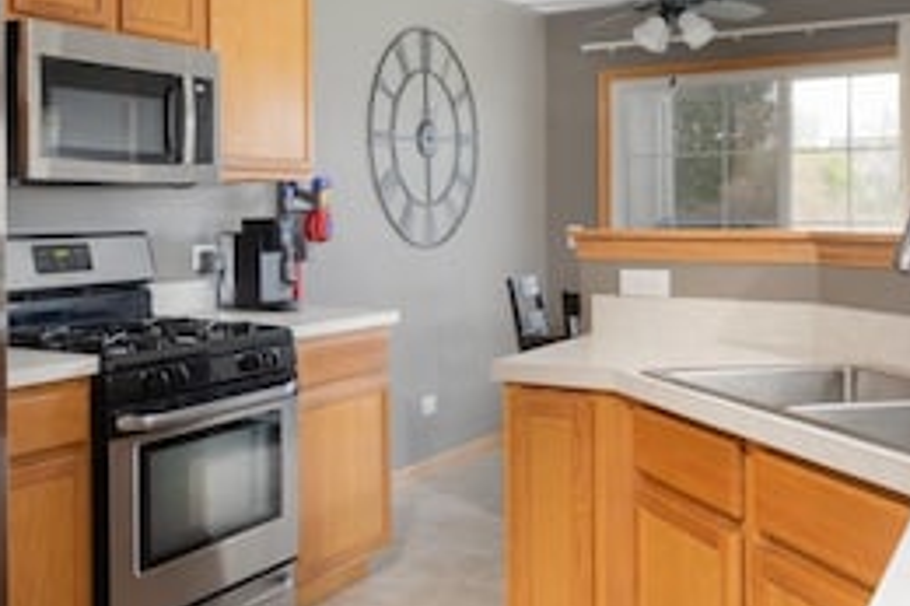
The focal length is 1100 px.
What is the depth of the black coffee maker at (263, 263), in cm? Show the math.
Edge pixels: (267, 217), (267, 311)
True size ≈ 33.8 cm
Size in the image = 311 - 217 = 94 px
Distance = focal length * true size / size in the image = 1100 * 33.8 / 94 = 395.5 cm
